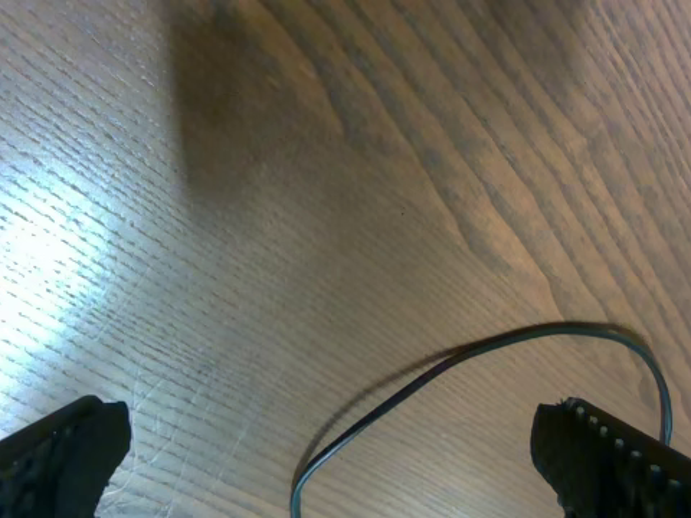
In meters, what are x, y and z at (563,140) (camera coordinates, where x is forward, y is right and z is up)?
(0.208, 0.096, 0.052)

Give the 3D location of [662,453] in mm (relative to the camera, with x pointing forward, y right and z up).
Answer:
(71, 48, -29)

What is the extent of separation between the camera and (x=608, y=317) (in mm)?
257

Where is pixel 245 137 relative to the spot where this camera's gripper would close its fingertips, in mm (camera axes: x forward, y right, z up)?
(73, -33, 78)

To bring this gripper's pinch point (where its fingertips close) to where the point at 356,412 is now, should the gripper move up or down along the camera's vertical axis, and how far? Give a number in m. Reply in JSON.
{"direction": "down", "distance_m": 0.041}

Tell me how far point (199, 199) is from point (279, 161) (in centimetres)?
3.3

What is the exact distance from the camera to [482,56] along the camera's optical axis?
18.4cm

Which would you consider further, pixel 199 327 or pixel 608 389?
pixel 608 389

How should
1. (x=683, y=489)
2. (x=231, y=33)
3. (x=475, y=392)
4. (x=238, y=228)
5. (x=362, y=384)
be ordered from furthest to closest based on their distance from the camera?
(x=475, y=392) > (x=362, y=384) > (x=238, y=228) > (x=231, y=33) > (x=683, y=489)

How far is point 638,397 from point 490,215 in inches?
6.91

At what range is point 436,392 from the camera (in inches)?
9.44

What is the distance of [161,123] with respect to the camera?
159 millimetres

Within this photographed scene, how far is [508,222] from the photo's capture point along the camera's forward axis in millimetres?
215

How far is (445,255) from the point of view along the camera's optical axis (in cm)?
21.2

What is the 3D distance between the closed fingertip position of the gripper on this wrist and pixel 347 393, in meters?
0.132

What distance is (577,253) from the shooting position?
0.768 feet

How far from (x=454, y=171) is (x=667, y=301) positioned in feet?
0.538

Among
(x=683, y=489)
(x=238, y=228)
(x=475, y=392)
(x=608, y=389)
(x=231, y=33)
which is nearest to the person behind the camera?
(x=683, y=489)

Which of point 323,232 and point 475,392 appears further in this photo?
point 475,392

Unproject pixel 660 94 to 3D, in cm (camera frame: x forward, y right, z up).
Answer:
(21.5, 14.3, 7.5)

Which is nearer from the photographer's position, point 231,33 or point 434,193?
point 231,33

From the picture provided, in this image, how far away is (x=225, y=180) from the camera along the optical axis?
17.2cm

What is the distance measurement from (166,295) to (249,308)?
0.109 feet

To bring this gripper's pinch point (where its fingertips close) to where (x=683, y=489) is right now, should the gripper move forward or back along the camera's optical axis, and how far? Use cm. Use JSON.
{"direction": "back", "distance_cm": 3.1}

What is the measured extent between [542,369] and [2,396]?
0.252 metres

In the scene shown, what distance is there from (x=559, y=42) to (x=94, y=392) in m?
0.236

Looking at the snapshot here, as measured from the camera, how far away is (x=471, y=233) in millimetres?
212
